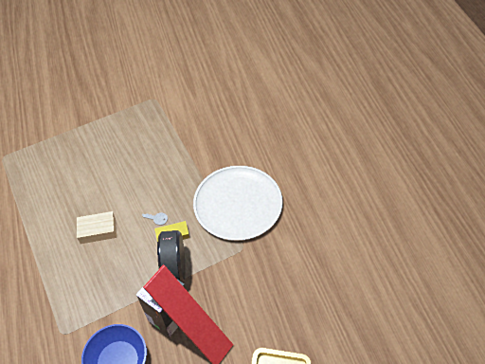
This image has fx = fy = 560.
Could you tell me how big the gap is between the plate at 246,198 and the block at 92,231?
0.14m.

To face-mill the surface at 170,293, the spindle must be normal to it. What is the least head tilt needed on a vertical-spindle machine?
49°.

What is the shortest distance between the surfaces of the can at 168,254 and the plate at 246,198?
0.05m.

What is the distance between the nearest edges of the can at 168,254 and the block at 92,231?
0.09m.

